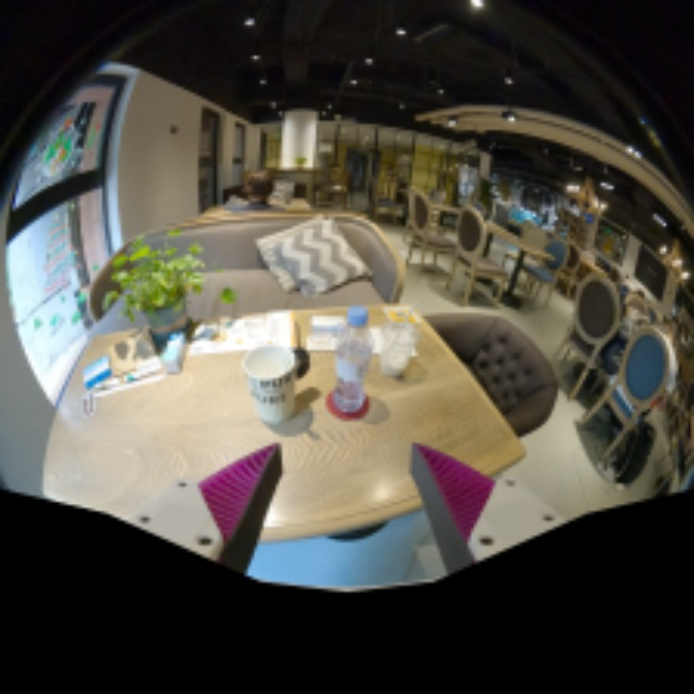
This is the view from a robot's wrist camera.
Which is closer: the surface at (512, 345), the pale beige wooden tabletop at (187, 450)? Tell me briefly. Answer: the pale beige wooden tabletop at (187, 450)
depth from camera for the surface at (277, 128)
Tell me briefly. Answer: Looks like 441.5 centimetres.
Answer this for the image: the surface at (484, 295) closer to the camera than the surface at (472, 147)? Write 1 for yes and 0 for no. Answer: 1
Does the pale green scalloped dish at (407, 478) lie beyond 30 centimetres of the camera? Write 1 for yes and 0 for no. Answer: I can't spot any pale green scalloped dish.
